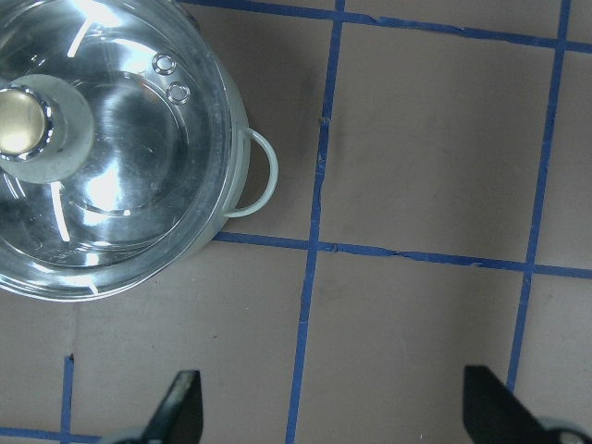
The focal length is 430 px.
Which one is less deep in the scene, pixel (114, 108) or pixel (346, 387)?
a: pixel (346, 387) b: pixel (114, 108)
b
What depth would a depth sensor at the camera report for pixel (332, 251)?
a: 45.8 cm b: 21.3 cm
a
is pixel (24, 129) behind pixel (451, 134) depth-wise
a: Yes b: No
b
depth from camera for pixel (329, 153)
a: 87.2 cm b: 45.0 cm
b
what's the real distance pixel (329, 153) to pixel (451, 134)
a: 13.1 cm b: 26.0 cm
a
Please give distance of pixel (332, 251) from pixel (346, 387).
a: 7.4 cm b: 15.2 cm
b
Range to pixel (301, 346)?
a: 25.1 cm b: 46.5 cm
b
